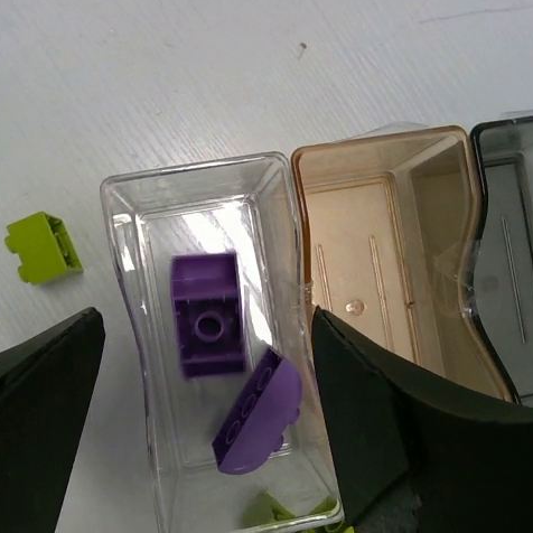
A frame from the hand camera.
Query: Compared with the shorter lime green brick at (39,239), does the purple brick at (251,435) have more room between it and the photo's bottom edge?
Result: no
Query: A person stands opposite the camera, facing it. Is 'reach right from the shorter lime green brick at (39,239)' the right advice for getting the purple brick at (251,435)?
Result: no
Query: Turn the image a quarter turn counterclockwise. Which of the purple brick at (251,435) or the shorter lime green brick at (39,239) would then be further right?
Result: the purple brick
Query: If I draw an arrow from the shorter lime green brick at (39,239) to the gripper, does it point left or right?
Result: right
